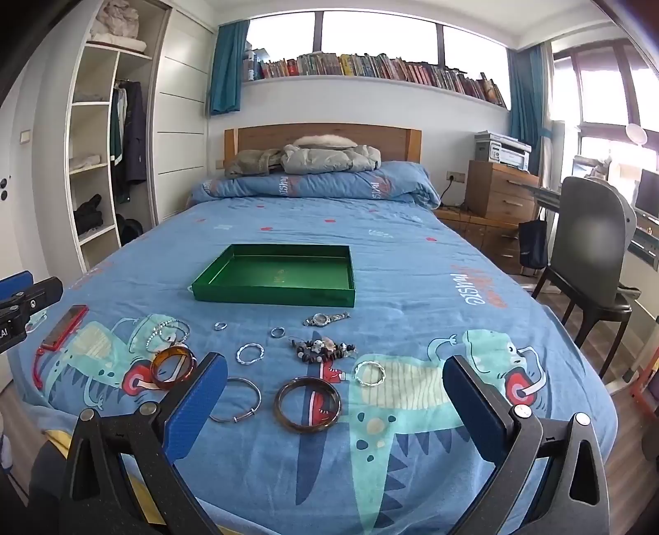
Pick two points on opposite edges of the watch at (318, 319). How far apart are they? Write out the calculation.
Real span ≈ 6.3 cm
Endpoints: (303, 321), (343, 318)
Span in pixels = √((343 − 303)² + (321 − 318)²) = 40 px
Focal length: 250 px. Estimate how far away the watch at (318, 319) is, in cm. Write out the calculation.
Depth = focal length × real span ÷ span in pixels = 250 × 6.3 ÷ 40 = 39.4 cm
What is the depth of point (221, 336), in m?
0.354
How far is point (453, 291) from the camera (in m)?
0.494
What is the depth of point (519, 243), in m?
1.487
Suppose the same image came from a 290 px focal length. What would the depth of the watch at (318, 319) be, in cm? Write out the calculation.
Depth = focal length × real span ÷ span in pixels = 290 × 6.3 ÷ 40 = 45.7 cm
